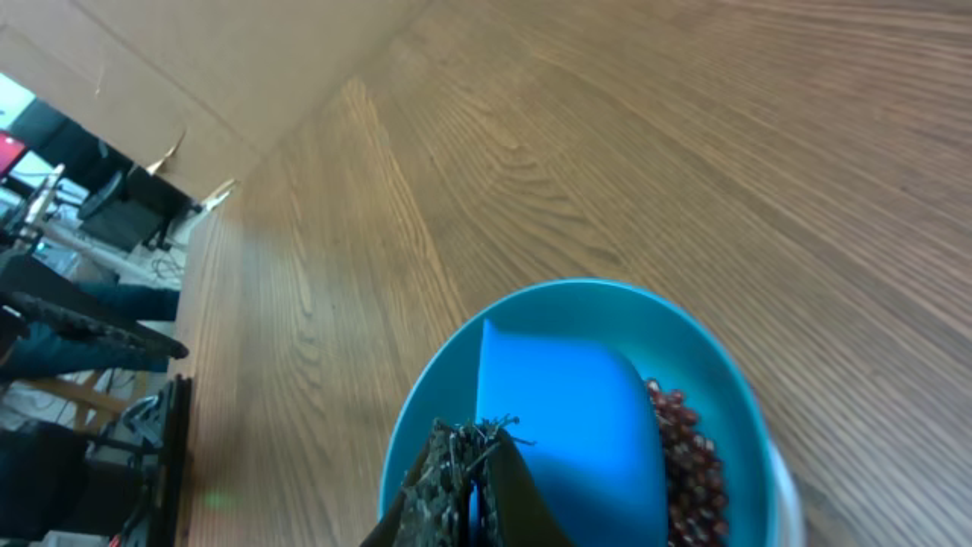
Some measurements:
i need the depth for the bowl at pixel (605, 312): About 0.23 metres.
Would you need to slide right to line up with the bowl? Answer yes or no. Yes.
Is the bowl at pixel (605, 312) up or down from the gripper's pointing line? Down.
